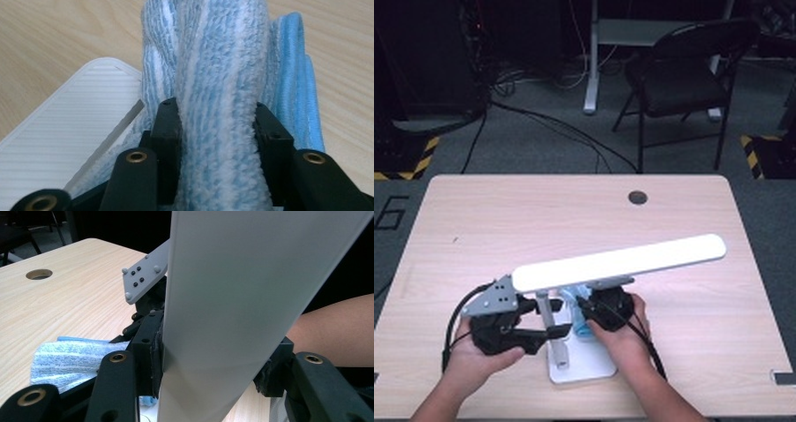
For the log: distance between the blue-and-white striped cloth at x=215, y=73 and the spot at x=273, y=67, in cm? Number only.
4.1
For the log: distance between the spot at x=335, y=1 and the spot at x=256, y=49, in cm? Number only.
16.6
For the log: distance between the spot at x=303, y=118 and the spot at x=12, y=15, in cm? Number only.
22.4
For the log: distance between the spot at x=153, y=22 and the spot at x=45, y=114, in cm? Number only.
8.3
